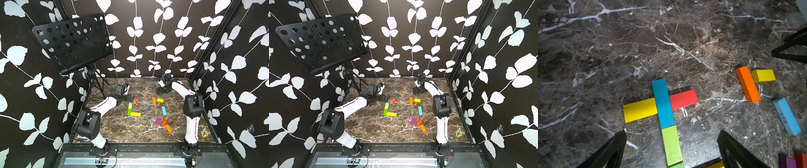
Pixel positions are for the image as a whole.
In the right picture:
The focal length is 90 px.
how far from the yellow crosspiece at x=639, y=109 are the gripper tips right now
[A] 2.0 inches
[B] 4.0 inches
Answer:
[B] 4.0 inches
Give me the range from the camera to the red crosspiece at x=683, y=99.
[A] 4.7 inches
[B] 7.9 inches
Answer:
[B] 7.9 inches
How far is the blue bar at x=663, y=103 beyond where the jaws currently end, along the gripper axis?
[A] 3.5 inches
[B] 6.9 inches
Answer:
[A] 3.5 inches
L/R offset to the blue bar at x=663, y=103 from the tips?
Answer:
Left: 0.5 inches
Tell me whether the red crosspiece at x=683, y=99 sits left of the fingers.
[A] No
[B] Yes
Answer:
[A] No
